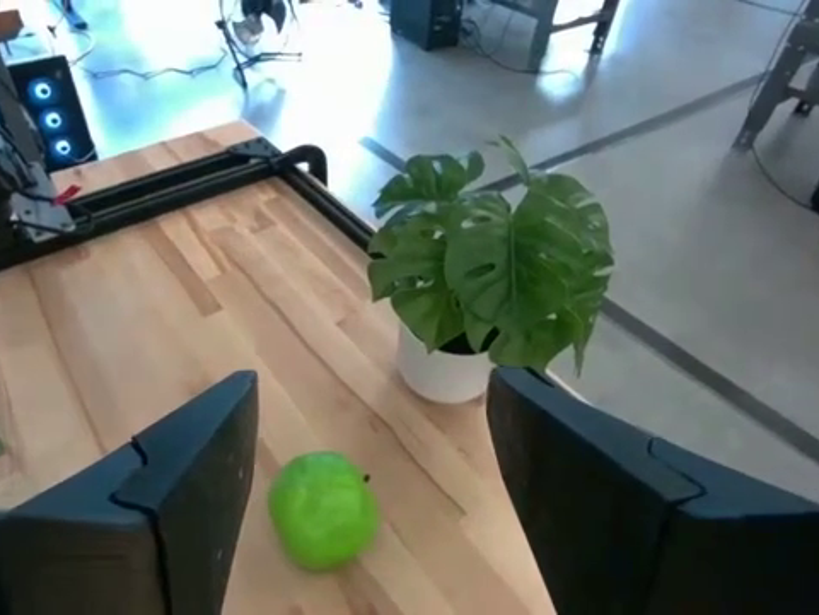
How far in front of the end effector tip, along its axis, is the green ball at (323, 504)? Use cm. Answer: I'd say 20.4 centimetres.
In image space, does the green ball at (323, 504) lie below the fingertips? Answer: Yes.
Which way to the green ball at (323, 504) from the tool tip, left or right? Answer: Left for the green ball at (323, 504).
